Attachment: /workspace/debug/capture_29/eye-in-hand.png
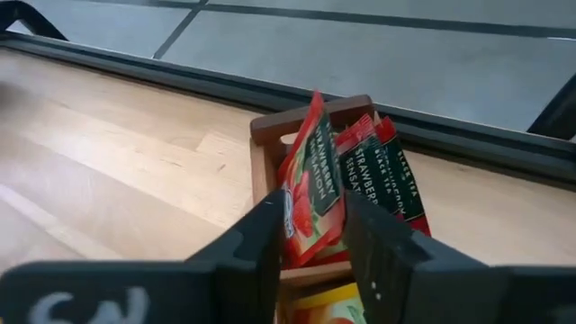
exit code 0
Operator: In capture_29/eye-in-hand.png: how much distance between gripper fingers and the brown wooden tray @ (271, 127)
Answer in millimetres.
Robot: 68 millimeters
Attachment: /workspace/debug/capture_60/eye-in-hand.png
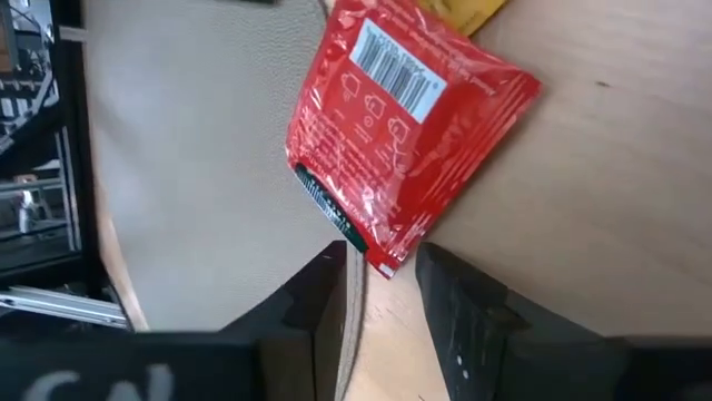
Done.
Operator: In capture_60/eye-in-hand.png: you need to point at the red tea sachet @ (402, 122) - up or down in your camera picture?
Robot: up
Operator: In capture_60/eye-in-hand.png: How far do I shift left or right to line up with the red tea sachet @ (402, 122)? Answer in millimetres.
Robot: right by 1 millimeter
